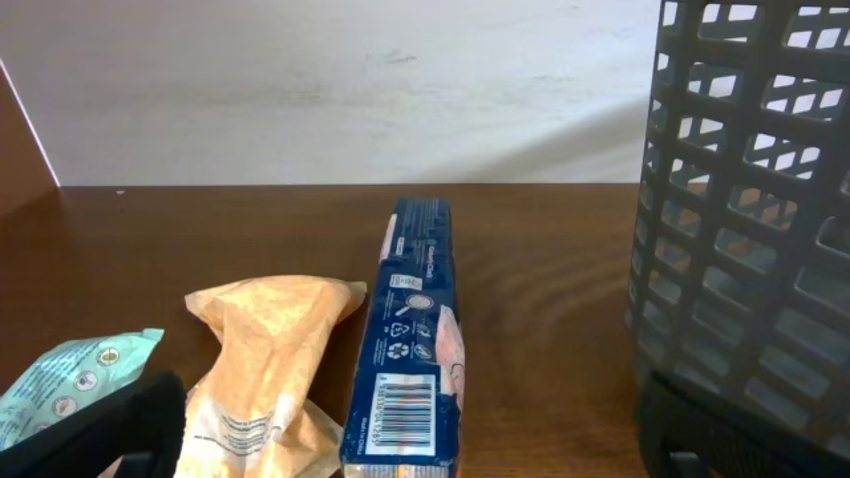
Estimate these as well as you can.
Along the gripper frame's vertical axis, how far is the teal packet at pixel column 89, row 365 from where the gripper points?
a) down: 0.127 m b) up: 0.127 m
a
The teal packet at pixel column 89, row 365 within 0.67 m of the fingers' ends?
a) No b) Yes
b
